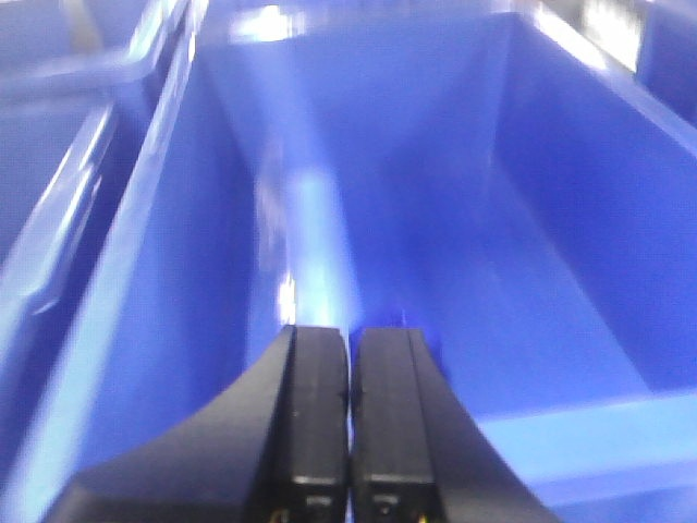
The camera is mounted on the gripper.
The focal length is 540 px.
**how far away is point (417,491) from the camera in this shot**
It's 2.9 in away.

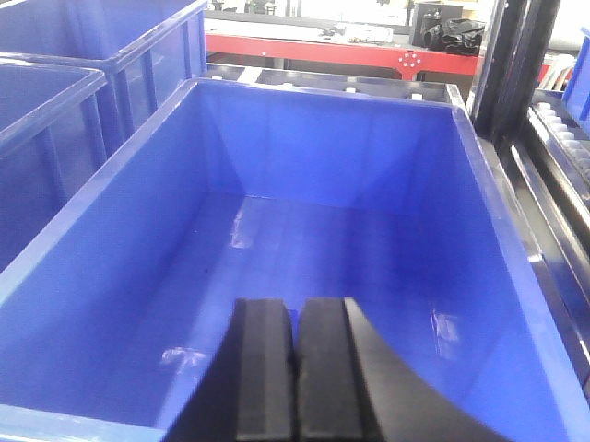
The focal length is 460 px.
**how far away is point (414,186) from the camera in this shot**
It's 23.5 in away.

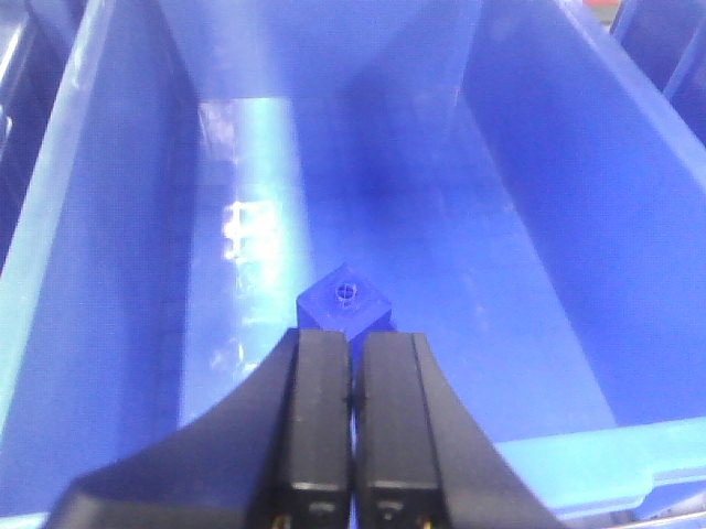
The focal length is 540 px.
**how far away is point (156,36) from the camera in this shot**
It's 19.0 in away.

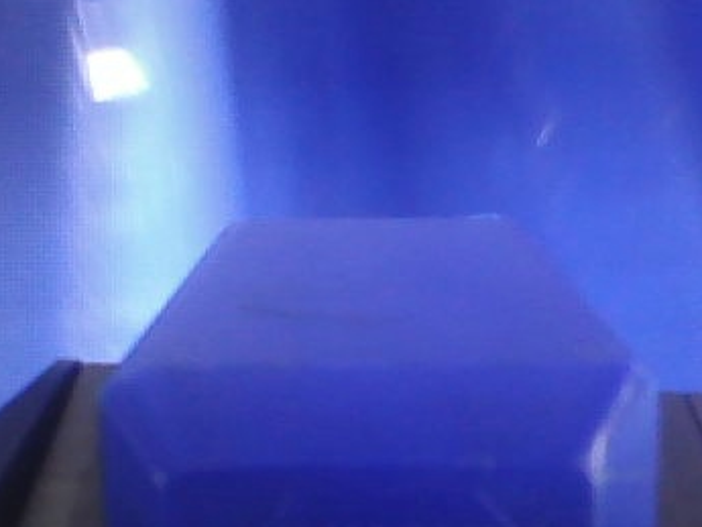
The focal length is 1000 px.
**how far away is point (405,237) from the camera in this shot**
It's 4.3 in away.

